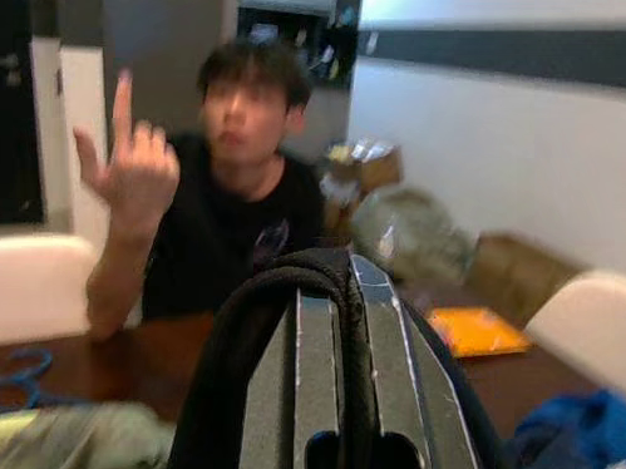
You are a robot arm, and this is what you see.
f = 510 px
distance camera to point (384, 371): 0.076 m
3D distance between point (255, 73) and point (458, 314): 0.524 m
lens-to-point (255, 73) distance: 0.769 m
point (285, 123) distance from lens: 0.834 m
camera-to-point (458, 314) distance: 0.891 m
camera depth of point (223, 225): 0.874 m
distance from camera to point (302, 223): 0.930 m
